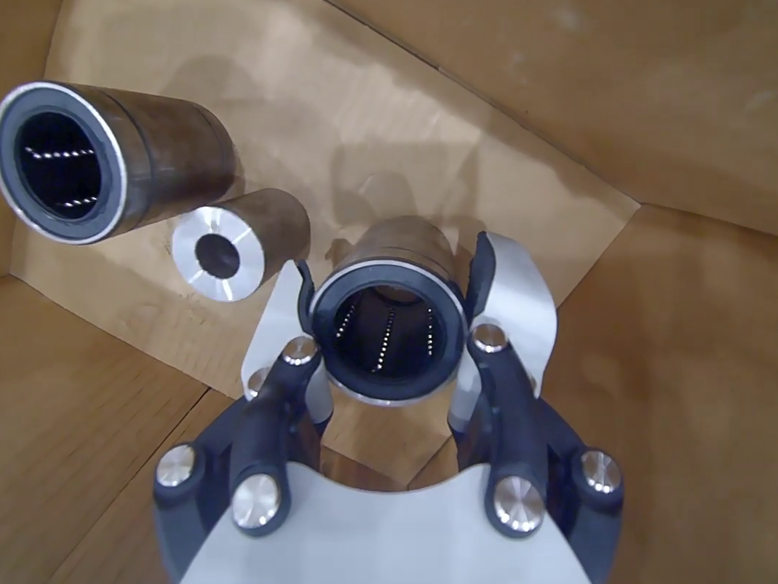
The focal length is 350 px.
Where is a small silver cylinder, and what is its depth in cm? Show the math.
Location: (223, 254)
Edges: (223, 202), (263, 283)
Size in the image = √((263 − 223)² + (283 − 202)²) = 90 px
Actual size ≈ 3.3 cm
Depth = focal length × actual size / size in the image = 350 × 3.3 / 90 = 12.8 cm
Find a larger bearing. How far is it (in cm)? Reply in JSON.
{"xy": [60, 161], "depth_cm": 12.1}
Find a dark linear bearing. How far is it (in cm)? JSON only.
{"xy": [390, 328], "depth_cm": 13.1}
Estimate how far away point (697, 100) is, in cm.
5.8
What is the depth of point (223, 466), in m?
0.07
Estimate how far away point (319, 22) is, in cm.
14.6
